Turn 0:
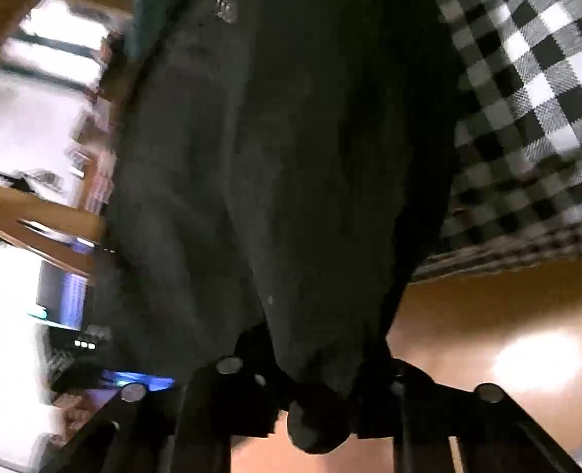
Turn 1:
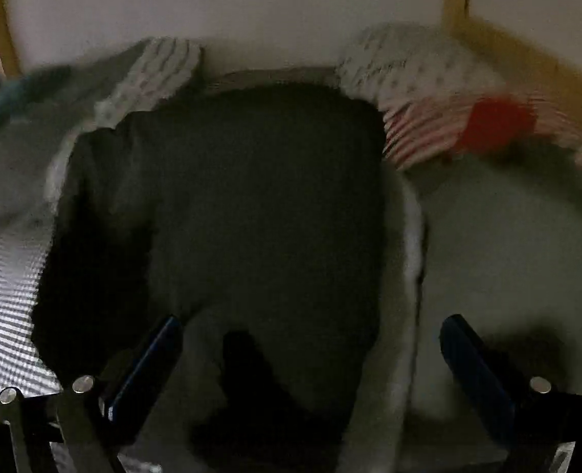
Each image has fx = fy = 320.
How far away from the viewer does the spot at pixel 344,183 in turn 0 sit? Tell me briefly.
Depth: 3.0 inches.
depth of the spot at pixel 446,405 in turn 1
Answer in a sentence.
It's roughly 7.2 inches from the lens.
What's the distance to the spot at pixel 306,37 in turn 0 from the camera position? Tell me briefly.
2.8 inches from the camera.
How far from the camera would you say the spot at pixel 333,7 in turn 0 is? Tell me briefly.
About 2.7 inches from the camera.
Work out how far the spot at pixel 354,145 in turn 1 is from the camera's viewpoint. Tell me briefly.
Around 9.1 inches.
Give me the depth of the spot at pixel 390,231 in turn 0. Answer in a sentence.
The depth is 3.1 inches.
